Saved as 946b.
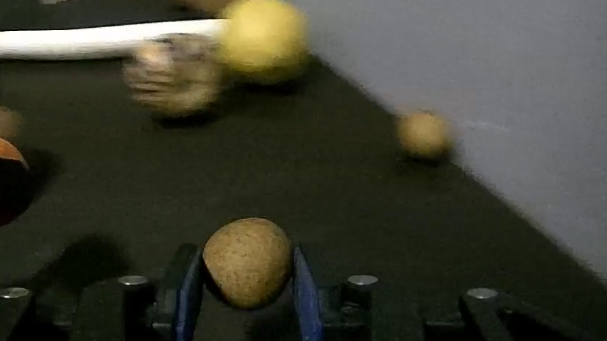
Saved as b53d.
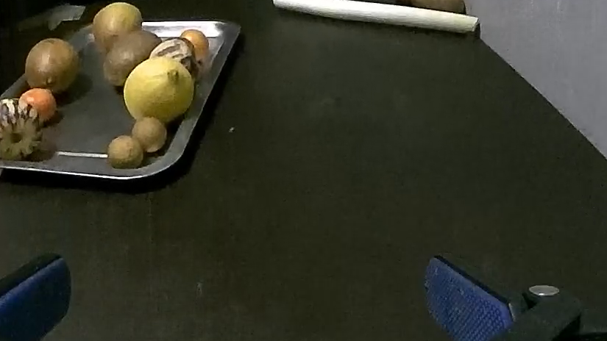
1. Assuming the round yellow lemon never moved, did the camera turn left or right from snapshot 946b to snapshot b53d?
Right
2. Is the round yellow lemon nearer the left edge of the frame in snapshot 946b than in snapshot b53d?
No
